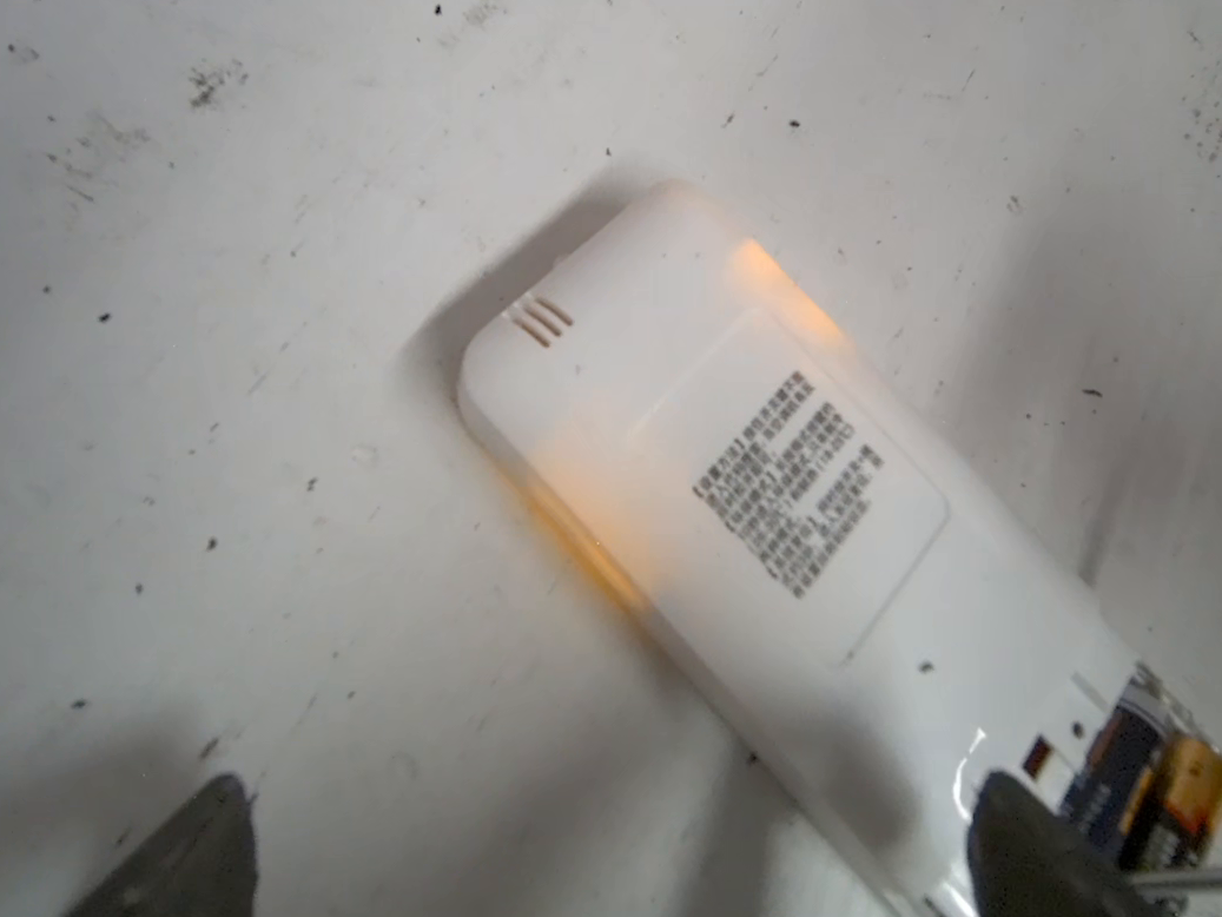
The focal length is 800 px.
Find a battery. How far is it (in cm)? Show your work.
Pixel: (1189, 798)
Opposite edges: (1155, 870), (1211, 746)
Size in pixels = sqrt((1211 - 1155)**2 + (870 - 746)**2) = 136 px
Physical size ~ 1.9 cm
Distance from the camera = focal length * physical size / size in pixels = 800 * 1.9 / 136 = 11.2 cm
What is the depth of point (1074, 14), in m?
0.193
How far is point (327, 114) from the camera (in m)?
0.142
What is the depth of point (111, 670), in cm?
10.7
